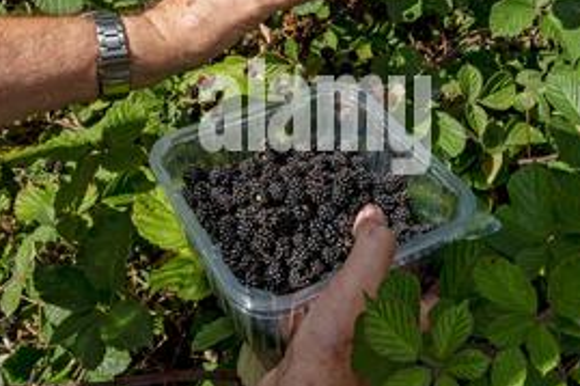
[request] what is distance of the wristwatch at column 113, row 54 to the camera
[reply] Maybe 88.0 centimeters.
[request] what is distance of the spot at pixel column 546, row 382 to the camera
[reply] Maybe 70.3 centimeters.
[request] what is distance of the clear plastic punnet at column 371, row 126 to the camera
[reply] Maybe 92.2 centimeters.
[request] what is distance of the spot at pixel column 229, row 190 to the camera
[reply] Maybe 87.9 centimeters.
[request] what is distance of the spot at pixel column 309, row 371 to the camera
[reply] Maybe 72.4 centimeters.
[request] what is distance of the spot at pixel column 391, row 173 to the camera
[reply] Maybe 89.7 centimeters.
